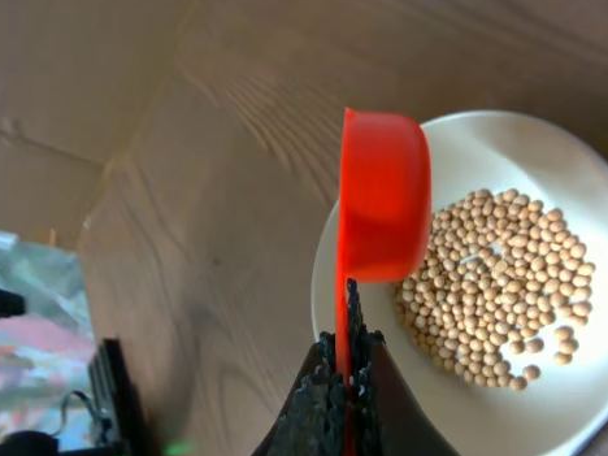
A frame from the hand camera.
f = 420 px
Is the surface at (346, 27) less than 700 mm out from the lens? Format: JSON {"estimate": true}
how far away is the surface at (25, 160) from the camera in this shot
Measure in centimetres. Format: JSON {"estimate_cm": 82.1}
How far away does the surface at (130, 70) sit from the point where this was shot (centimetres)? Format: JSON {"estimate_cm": 80.6}
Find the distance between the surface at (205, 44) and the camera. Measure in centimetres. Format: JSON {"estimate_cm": 71.0}
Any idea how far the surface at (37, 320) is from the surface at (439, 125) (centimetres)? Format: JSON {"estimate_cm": 108.2}
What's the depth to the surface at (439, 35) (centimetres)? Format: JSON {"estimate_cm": 36.2}
